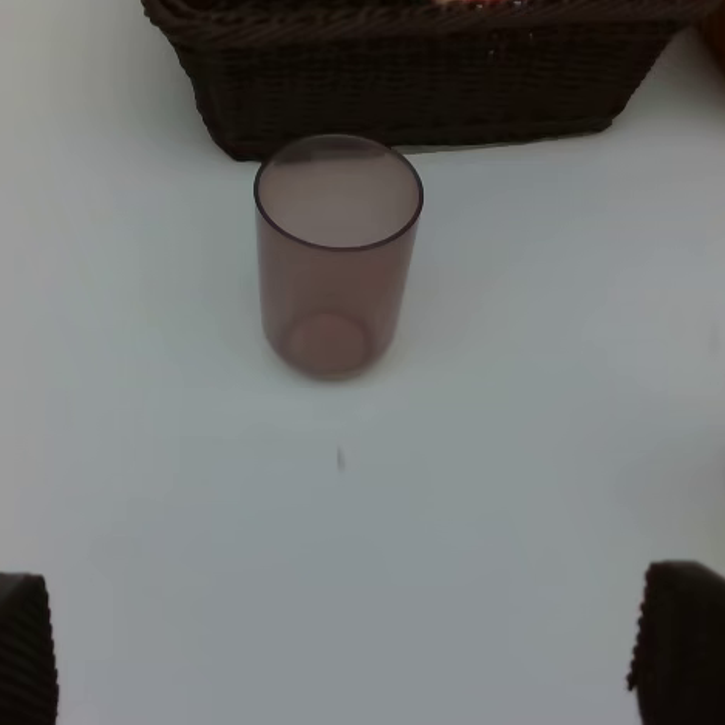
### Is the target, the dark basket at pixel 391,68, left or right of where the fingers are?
Looks like right.

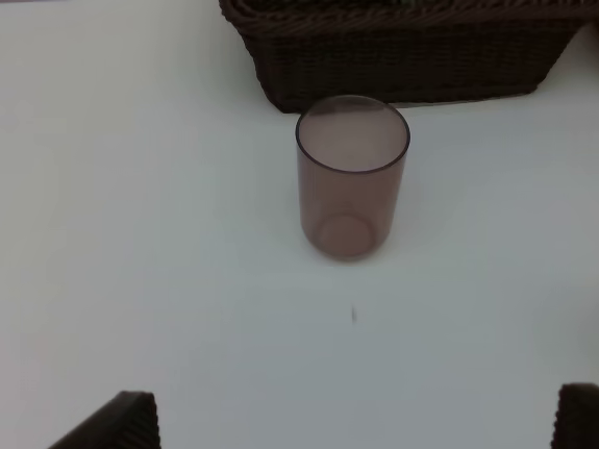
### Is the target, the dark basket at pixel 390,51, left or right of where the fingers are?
Looks like right.

